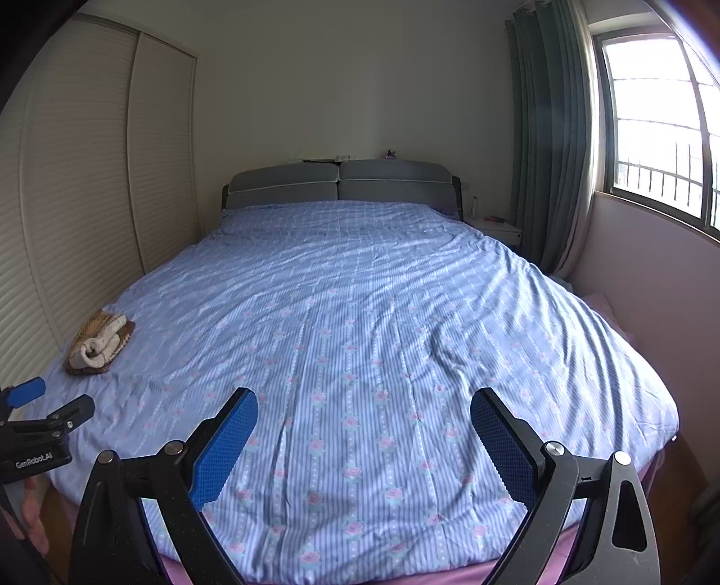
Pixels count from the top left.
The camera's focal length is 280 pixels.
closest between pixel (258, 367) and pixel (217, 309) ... pixel (258, 367)
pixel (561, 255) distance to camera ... 1.49 m
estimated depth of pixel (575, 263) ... 1.44 m
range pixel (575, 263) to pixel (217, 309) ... 1.99 m
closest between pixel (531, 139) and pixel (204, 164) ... pixel (531, 139)
